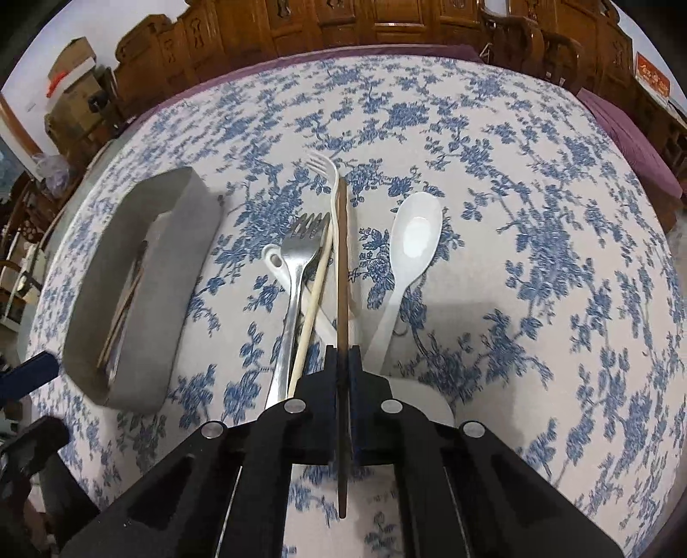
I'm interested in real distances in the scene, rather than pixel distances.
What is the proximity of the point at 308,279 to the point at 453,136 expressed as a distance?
0.207 metres

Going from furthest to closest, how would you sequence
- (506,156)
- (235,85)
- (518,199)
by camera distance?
1. (235,85)
2. (506,156)
3. (518,199)

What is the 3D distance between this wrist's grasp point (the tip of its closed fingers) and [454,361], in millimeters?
66

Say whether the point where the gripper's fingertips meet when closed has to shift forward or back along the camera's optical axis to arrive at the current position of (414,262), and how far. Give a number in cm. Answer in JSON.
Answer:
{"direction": "forward", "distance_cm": 3.3}

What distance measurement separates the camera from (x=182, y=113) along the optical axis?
420 mm

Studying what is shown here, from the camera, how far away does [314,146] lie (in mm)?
245

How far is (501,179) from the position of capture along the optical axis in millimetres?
189

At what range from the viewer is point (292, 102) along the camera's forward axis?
12.09 inches

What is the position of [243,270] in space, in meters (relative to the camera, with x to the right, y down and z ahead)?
(-0.075, -0.015, 0.194)

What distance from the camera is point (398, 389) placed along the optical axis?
5.19 inches

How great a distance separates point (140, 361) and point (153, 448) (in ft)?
0.263

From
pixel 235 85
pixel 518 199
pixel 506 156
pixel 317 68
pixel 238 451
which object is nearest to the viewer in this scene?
pixel 238 451

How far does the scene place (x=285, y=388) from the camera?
0.151 m

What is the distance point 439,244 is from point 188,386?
8.19 inches

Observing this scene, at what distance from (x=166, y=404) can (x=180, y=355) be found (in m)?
0.043

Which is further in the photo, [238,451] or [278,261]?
[278,261]

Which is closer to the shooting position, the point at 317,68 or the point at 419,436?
the point at 419,436

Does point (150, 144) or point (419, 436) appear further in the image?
point (150, 144)

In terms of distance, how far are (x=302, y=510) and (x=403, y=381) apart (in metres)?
0.103

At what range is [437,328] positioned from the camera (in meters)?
0.151

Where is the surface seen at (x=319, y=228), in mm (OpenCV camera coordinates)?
(-16, -43, 182)

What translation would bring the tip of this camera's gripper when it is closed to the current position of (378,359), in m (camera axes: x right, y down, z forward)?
(0.020, 0.004, 0.018)

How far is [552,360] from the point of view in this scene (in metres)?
0.126

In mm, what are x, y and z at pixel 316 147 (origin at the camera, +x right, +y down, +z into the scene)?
(-26, -145, 243)

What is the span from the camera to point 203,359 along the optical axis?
169 mm

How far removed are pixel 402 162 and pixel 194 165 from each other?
0.265 metres

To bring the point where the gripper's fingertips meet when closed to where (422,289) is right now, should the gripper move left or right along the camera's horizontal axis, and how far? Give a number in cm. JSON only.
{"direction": "right", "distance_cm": 5.0}
